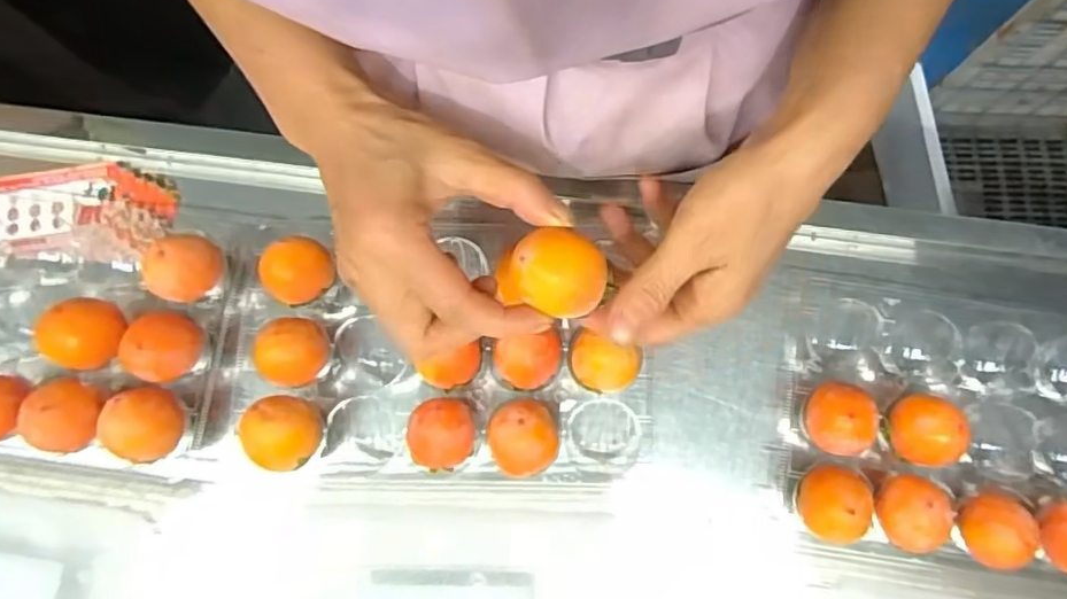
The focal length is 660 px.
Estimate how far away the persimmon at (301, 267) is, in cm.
38.0
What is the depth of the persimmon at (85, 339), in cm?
37.4
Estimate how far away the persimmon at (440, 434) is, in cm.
37.1
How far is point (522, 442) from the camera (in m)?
0.349
